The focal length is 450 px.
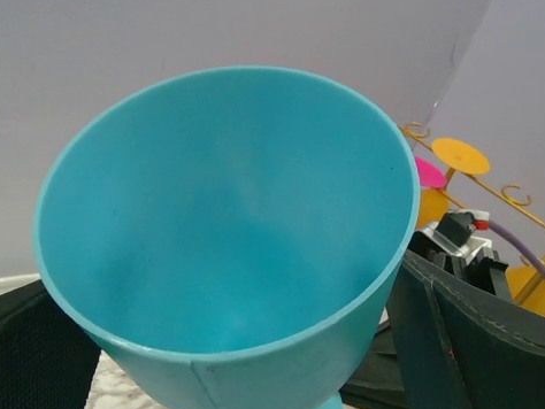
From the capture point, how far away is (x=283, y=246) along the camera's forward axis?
0.162 meters

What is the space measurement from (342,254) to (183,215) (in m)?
0.053

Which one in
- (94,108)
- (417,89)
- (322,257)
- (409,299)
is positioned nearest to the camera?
(409,299)

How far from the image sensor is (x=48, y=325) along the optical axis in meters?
0.101

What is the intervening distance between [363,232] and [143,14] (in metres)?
0.466

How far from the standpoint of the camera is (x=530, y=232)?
28.79 inches

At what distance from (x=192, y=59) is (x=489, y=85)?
51.5 cm

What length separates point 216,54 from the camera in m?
0.577

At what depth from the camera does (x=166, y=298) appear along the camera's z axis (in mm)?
154

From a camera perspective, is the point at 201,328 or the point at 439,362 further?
the point at 201,328

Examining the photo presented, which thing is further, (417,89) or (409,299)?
(417,89)

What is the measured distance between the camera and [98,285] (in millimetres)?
122

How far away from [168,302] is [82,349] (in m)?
0.039

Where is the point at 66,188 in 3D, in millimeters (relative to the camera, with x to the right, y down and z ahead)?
(-51, -4, 111)

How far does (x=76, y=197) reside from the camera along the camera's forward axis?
0.115 meters

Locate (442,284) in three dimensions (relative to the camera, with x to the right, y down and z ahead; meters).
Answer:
(0.040, 0.019, 0.106)

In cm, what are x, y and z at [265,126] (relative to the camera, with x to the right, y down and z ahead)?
(-0.2, -2.3, 13.5)

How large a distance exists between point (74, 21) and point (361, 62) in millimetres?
419

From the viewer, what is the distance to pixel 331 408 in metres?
0.216

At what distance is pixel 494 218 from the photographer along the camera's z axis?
78.0 cm

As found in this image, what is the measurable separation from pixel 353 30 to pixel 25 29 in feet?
1.407

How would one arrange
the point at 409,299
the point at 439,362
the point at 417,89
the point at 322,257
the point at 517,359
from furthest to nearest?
the point at 417,89, the point at 322,257, the point at 409,299, the point at 439,362, the point at 517,359
